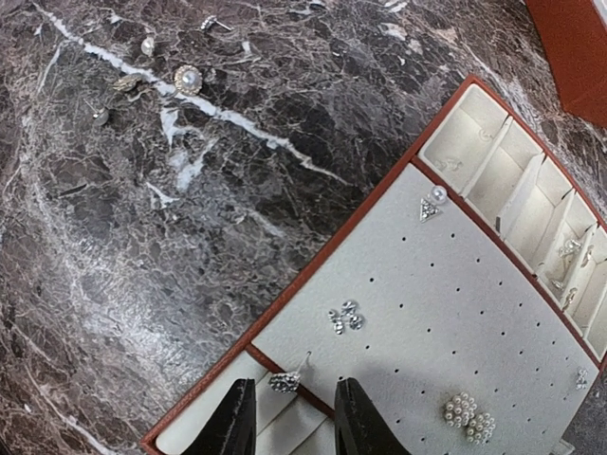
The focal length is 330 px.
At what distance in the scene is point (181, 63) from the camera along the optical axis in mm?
146

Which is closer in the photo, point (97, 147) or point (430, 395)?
point (430, 395)

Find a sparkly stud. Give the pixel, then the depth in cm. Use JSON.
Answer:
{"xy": [286, 381], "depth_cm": 9.9}

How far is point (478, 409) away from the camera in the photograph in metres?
0.100

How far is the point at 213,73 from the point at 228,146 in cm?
4.2

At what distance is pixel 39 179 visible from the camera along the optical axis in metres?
0.134

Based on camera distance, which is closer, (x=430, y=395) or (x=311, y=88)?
(x=430, y=395)

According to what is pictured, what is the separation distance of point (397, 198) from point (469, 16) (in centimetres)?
15.6

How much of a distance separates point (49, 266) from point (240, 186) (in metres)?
0.103

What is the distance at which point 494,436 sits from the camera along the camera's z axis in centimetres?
9.8

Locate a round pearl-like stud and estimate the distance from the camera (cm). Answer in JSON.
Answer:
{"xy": [187, 78], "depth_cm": 13.4}

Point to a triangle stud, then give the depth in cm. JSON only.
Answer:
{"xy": [428, 210], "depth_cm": 11.2}

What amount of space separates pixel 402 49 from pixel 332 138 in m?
0.071

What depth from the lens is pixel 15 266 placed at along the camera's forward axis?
126 mm

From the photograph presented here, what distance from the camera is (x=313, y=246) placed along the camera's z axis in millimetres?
133

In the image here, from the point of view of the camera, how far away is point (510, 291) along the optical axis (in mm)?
109

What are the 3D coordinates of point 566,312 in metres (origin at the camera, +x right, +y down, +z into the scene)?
(0.125, 0.039, 0.110)

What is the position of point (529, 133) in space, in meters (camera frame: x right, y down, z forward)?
(0.111, -0.045, 0.121)

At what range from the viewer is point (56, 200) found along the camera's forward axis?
0.132 m

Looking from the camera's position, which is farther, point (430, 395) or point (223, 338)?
point (223, 338)
